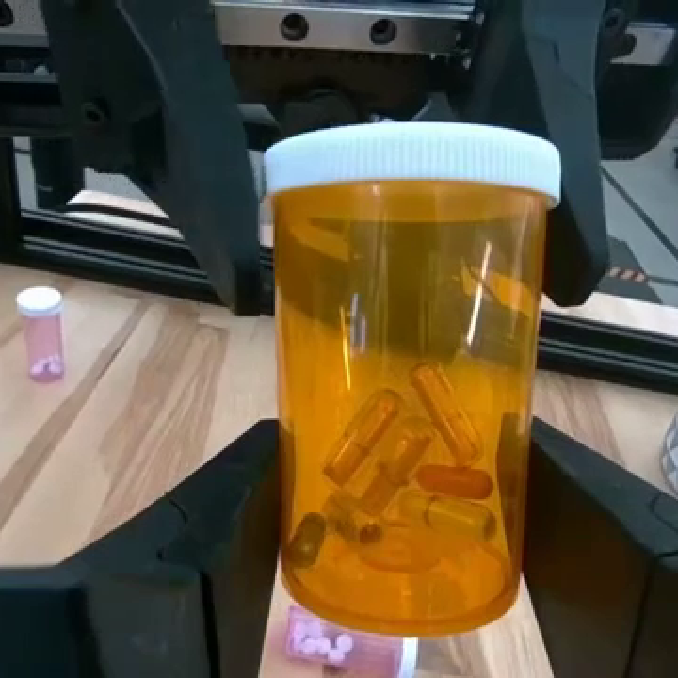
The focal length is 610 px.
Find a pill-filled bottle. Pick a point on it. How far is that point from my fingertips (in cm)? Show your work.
Where the fingertips would meet: at (391, 443), depth ~ 10.9 cm
Pill-filled bottle: at (409, 385), depth ~ 8.3 cm
Forward = object depth - fingertip depth = 8.3 - 10.9 = -2.6 cm
Right of the fingertips ~ 0.0 cm
Down from the fingertips ~ -1.2 cm
Total distance = sqrt(forward**2 + right**2 + down**2) = sqrt((-2.6)**2 + 0.0**2 + (-1.2)**2) = 2.9 cm
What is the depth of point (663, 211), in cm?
374.3
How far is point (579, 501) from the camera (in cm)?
7.6
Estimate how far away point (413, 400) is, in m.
0.083
